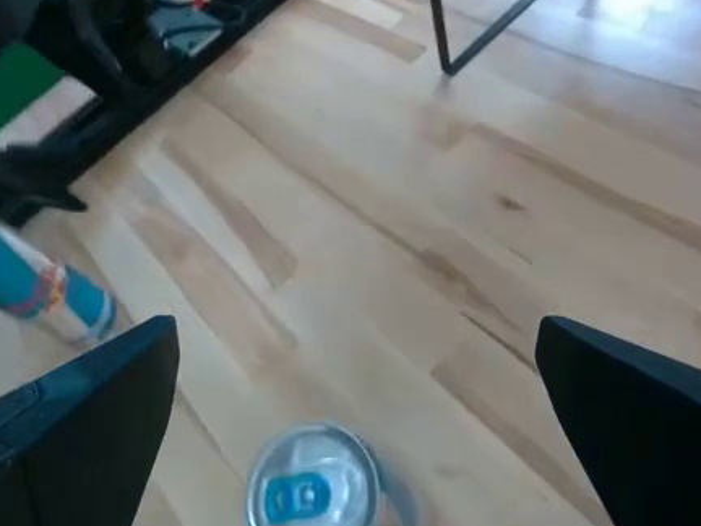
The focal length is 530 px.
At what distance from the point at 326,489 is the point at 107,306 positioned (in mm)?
306

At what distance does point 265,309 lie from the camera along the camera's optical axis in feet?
1.30

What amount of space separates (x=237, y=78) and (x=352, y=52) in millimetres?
126

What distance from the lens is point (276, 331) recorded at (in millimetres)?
384

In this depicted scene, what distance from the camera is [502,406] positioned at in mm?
316

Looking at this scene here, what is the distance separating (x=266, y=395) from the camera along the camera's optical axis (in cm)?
36.1

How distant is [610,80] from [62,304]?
44.4cm

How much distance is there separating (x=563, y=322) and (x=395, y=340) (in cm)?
25.4

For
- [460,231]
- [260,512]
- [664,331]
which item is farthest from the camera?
[460,231]

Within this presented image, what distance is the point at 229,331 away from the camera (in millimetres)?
394

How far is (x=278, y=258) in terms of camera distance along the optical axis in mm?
415

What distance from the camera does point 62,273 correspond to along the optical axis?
380 mm

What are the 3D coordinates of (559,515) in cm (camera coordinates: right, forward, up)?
(10.8, 28.2, -13.1)

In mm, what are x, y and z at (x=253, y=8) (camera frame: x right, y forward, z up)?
(-107, 578, 282)

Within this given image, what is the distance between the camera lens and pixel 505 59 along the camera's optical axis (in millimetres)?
449

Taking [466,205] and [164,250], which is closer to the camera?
[466,205]

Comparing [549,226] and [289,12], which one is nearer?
[549,226]

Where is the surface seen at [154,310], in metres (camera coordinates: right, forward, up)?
(-0.160, 0.426, -0.039)

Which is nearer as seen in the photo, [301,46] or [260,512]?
[260,512]

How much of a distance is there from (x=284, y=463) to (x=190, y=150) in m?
0.39

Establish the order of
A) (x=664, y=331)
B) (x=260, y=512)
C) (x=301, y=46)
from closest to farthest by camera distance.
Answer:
1. (x=260, y=512)
2. (x=664, y=331)
3. (x=301, y=46)

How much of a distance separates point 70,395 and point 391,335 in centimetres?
29.7

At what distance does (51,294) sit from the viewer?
37.0 centimetres
